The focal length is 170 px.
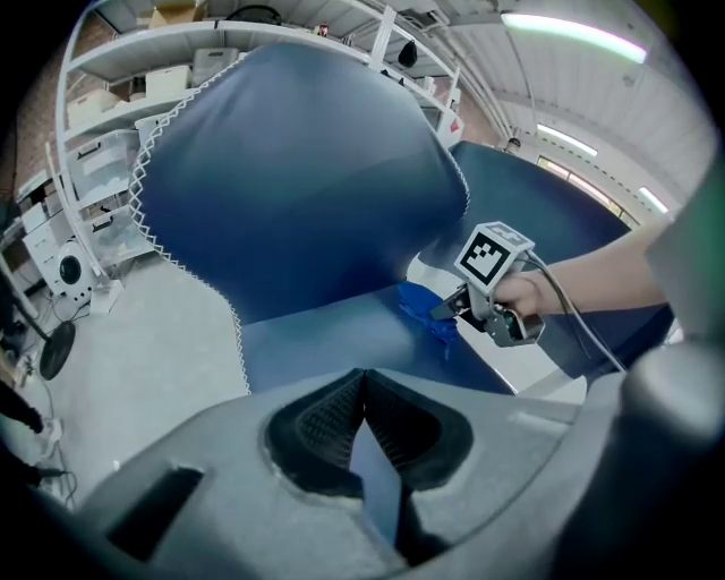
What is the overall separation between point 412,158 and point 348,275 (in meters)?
0.230

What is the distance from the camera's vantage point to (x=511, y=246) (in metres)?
0.159

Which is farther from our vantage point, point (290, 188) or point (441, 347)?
point (441, 347)

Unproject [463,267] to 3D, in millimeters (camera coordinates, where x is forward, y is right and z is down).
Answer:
(216, 141, -29)

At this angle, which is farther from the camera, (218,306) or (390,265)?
(218,306)

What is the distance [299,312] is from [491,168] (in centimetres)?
50.1

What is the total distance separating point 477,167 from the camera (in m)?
0.304

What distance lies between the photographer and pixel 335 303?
32.2 cm

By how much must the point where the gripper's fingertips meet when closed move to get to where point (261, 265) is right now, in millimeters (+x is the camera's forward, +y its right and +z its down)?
(92, -137, -83)

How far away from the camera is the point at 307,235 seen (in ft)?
0.714

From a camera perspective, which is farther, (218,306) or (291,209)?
(218,306)

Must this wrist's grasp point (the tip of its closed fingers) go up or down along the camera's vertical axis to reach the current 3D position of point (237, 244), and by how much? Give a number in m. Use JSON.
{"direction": "up", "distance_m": 0.104}

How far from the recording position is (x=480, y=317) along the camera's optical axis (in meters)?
0.205

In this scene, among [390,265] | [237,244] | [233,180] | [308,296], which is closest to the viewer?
[233,180]

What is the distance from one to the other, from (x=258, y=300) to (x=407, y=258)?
0.299m

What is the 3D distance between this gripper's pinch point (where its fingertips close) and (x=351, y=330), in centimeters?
18.2

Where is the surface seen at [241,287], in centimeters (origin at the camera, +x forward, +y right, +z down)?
(20.2, -15.9, -0.2)

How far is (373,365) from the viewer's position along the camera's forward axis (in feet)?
0.831

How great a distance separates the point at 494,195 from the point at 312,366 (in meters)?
0.494

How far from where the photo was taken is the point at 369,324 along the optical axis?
307mm

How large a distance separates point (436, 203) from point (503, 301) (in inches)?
8.71

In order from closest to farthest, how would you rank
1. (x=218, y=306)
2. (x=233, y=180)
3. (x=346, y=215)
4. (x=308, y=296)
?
1. (x=233, y=180)
2. (x=346, y=215)
3. (x=308, y=296)
4. (x=218, y=306)

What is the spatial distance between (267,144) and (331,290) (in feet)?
0.751

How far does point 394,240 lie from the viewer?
1.034 ft

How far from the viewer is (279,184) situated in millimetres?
163

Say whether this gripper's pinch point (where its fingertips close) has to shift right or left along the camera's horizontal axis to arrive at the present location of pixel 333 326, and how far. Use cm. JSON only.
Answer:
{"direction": "left", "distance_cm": 5.5}

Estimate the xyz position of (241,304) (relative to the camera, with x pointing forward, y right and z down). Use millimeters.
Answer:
(219, -173, 22)
